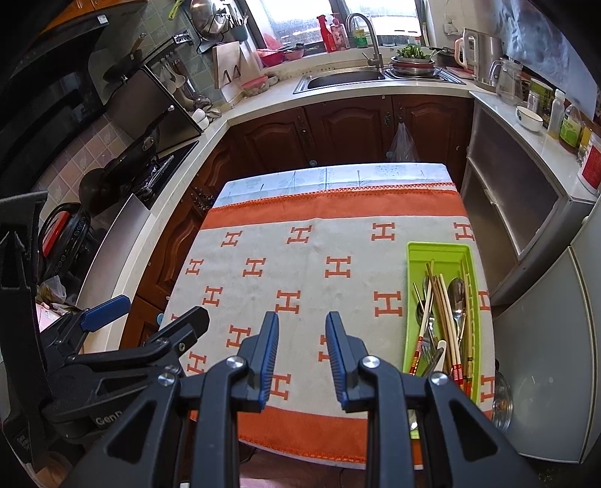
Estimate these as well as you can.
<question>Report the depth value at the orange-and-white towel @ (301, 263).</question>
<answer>17.5 inches</answer>
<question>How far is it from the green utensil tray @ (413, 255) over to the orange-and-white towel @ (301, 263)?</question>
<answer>8.3 inches</answer>
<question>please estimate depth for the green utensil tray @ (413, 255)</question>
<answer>14.4 inches</answer>
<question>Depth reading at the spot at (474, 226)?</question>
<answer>34.0 inches</answer>
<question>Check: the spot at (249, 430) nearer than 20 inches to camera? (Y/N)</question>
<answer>Y</answer>
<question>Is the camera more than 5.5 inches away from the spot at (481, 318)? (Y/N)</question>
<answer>Y</answer>
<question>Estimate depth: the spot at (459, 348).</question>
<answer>10.5 inches</answer>
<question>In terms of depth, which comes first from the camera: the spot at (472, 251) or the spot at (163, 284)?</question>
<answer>the spot at (472, 251)</answer>
